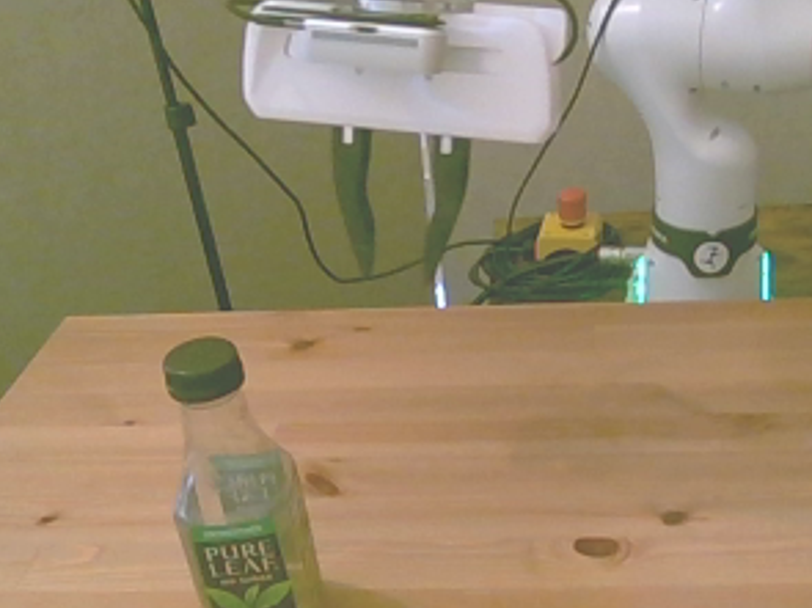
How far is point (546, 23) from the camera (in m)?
0.66
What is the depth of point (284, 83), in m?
0.69
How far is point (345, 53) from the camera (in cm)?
67.4
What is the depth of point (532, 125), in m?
0.67
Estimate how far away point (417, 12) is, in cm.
64.7
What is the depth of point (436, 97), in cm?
67.0
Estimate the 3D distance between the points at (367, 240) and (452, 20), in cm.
16.1
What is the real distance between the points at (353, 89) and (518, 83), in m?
0.10
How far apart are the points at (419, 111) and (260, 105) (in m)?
0.11
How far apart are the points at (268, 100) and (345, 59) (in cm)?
5.9
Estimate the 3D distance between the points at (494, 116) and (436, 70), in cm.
4.5
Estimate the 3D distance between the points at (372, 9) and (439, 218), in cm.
13.3
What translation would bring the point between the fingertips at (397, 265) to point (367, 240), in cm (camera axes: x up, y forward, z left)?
1.7, 0.4, 2.1
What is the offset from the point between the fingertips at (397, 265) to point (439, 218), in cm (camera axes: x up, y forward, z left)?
2.7, -2.8, -3.0
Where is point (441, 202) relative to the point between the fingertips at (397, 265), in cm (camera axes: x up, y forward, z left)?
3.7, -3.2, -3.3
